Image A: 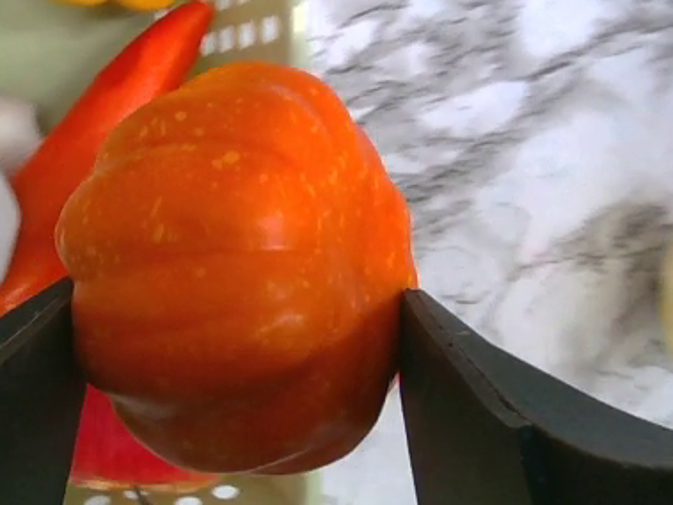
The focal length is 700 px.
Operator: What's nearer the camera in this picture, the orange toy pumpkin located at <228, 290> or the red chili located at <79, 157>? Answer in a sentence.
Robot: In the comparison between the orange toy pumpkin located at <228, 290> and the red chili located at <79, 157>, the closer to the camera is the orange toy pumpkin.
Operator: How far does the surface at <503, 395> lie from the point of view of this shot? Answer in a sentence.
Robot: The surface at <503, 395> has a depth from the camera of 90 mm.
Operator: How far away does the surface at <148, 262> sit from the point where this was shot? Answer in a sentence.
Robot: The camera is separated from the surface at <148, 262> by 112 mm.
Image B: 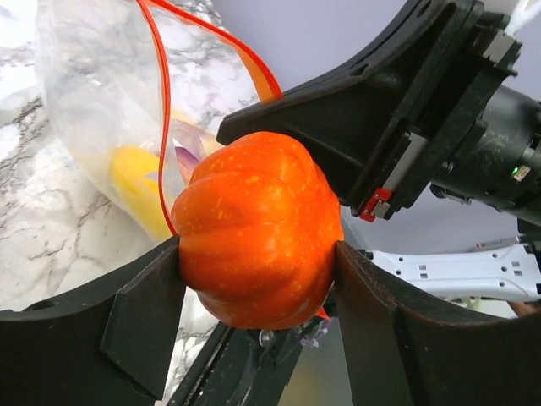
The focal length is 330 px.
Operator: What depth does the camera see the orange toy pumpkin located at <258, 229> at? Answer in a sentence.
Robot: The camera sees the orange toy pumpkin located at <258, 229> at a depth of 107 mm.
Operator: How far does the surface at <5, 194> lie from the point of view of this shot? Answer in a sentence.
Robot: The z-distance from the camera to the surface at <5, 194> is 282 mm.
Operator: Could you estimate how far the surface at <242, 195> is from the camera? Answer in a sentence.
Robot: Looking through the camera, the surface at <242, 195> is about 110 mm away.
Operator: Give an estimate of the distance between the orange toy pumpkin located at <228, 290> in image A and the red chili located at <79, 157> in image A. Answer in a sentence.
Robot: Going straight from the orange toy pumpkin located at <228, 290> in image A to the red chili located at <79, 157> in image A covers 136 mm.
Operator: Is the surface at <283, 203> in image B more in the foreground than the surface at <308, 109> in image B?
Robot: Yes
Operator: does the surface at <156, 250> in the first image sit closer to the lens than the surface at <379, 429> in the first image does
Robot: Yes
